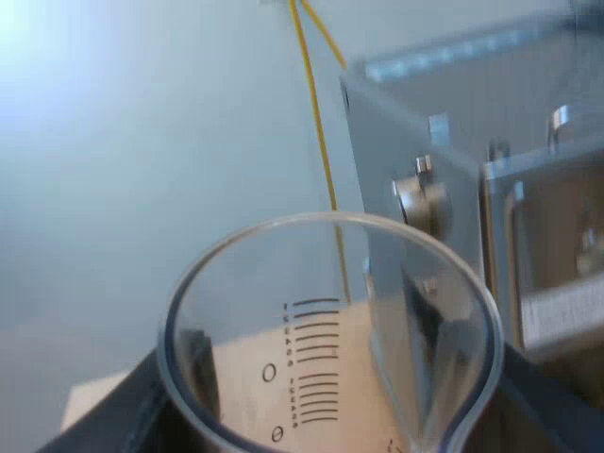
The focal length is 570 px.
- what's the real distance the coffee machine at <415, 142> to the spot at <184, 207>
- Around 33.7in.
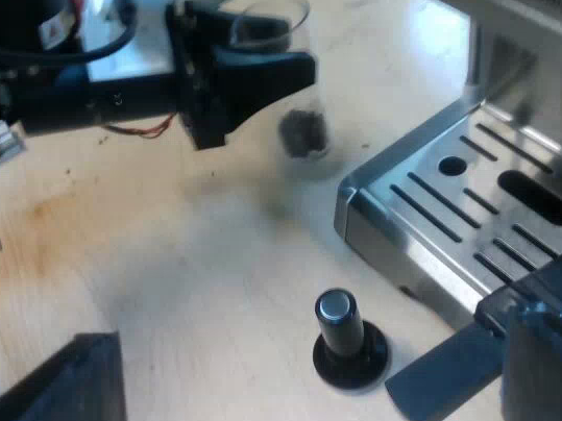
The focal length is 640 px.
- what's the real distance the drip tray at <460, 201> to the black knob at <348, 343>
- Around 4.6in.
